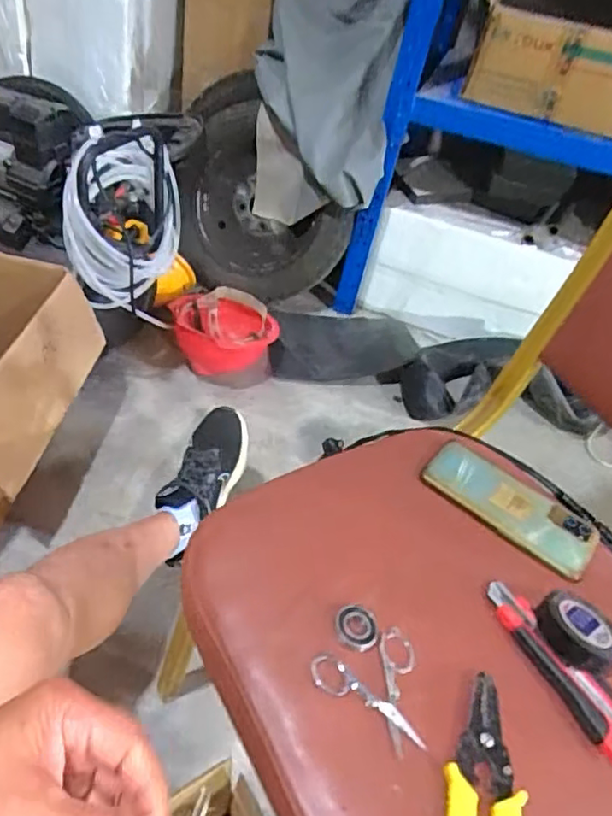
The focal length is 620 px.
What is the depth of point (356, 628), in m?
0.49
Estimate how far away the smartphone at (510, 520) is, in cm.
60.6
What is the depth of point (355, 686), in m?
0.45
